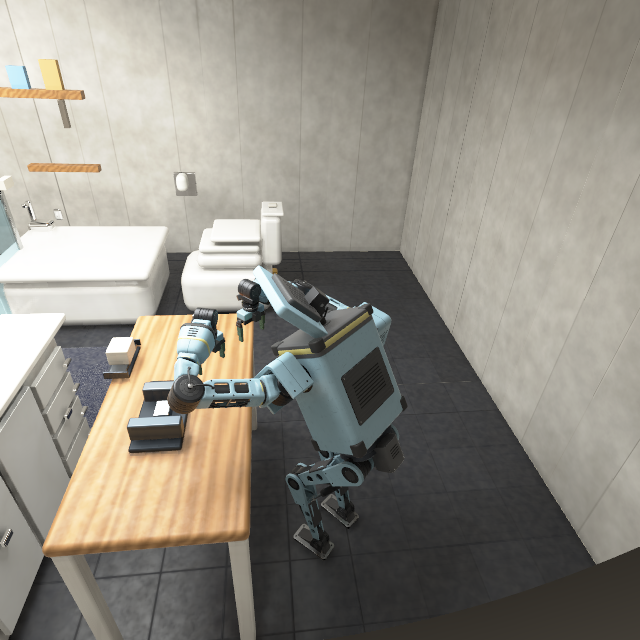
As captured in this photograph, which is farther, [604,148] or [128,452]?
[604,148]

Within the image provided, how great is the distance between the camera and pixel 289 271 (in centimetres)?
460.0

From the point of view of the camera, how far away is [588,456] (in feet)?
7.170

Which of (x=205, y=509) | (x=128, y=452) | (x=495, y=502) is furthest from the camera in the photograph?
(x=495, y=502)

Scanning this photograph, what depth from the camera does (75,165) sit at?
3.639 metres

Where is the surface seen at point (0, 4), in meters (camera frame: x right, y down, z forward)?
(-2.577, -2.545, 3.519)

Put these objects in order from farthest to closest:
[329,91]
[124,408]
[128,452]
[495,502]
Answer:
[329,91] → [495,502] → [124,408] → [128,452]

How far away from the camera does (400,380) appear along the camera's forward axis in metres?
3.230

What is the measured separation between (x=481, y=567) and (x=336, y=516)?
736 mm

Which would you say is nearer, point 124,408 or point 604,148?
point 124,408

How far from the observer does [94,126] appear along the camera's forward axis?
13.379 feet

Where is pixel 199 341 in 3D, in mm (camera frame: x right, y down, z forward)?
(-387, 69, 1403)

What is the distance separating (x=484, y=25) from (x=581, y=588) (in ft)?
12.759

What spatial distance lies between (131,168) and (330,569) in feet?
13.093

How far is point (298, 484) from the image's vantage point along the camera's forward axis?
1926mm

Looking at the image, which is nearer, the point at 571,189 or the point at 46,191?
the point at 571,189

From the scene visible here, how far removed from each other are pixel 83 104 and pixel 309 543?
4.135 meters

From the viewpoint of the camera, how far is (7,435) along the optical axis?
1699 millimetres

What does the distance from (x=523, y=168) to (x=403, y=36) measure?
2.152 metres

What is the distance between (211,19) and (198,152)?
3.662ft

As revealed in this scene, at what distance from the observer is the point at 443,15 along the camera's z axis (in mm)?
3766

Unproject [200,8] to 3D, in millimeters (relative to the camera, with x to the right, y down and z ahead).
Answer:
(-1008, -2628, 3681)

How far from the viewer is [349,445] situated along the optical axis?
154.9 centimetres
